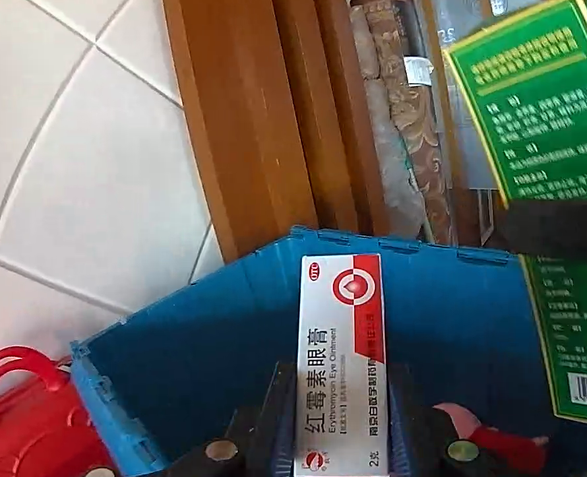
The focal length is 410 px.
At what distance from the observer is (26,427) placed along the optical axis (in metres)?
0.428

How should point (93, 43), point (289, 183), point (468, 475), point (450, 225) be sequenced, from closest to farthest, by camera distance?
point (468, 475) < point (93, 43) < point (289, 183) < point (450, 225)

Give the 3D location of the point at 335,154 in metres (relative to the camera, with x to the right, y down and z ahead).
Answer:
(0.093, -0.192, 0.910)

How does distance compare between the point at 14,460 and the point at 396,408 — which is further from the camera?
the point at 14,460

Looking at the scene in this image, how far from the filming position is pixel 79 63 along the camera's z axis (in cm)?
61.4

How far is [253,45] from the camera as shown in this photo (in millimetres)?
726

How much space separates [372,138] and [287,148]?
31.5 cm

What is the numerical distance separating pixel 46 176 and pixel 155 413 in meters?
0.427

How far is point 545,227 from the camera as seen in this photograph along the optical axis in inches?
3.71

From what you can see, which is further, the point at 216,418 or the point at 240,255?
the point at 240,255

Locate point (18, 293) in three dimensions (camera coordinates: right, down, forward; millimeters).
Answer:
(-466, 80, 563)

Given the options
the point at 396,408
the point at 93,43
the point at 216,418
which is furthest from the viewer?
the point at 93,43

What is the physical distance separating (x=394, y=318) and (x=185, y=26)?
24.12 inches

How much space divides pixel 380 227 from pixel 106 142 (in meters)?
0.707

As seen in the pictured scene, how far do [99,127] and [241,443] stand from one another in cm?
72.0

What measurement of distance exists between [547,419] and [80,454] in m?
0.635

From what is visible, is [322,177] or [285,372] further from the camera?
[322,177]

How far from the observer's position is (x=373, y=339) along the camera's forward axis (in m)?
0.116

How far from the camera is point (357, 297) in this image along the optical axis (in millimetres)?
125

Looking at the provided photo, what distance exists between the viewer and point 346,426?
0.339ft

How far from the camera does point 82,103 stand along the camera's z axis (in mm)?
632

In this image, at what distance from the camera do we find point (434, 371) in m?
0.502

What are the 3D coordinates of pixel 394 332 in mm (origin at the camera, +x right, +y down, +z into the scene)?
(140, 131, 540)
